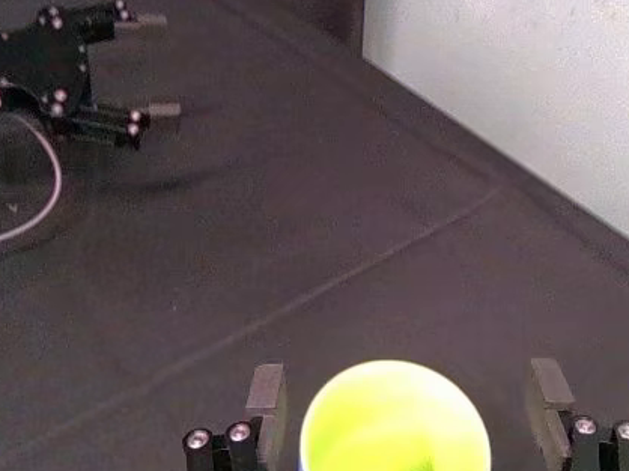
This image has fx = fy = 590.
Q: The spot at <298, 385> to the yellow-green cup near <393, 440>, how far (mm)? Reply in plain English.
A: It's about 95 mm.
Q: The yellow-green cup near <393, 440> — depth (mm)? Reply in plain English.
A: It's roughly 251 mm from the lens.
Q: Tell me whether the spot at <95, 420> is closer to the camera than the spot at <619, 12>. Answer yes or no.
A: yes
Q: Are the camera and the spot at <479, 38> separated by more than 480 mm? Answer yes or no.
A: yes
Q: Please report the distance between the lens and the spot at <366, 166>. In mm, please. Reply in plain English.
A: I'd estimate 484 mm.
